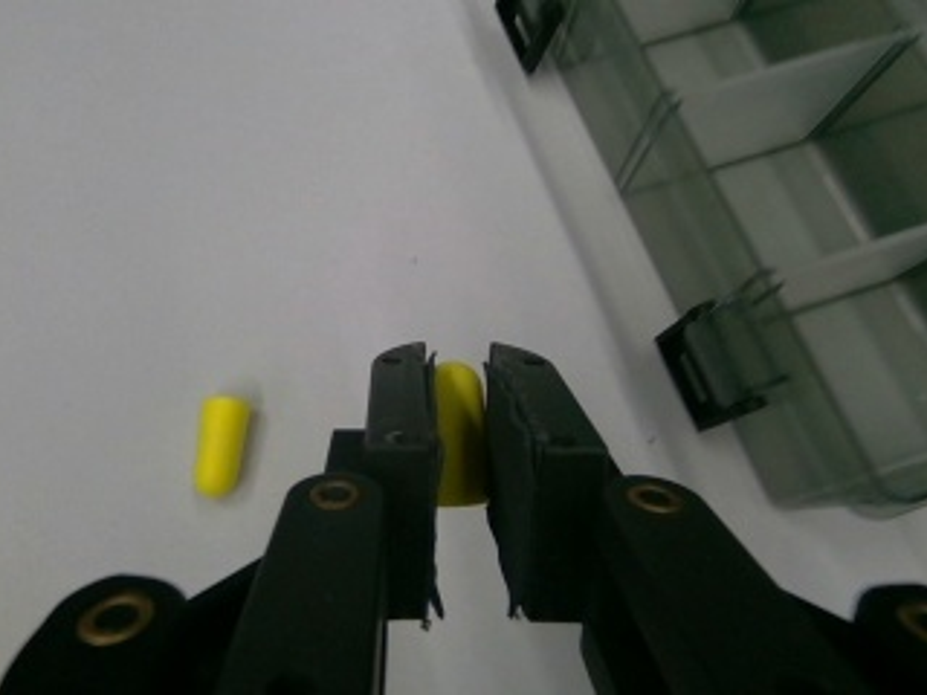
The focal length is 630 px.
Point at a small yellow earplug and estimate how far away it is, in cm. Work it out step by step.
Location: (224, 409)
Edge pixels: (214, 497), (226, 399)
Apparent span = √((226 − 214)² + (497 − 399)²) = 99 px
Actual span ≈ 2.4 cm
Distance from the camera = focal length × actual span ÷ apparent span = 630 × 2.4 ÷ 99 = 15.3 cm
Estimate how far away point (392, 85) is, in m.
0.20
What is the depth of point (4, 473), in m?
0.17
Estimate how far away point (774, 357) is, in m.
0.13
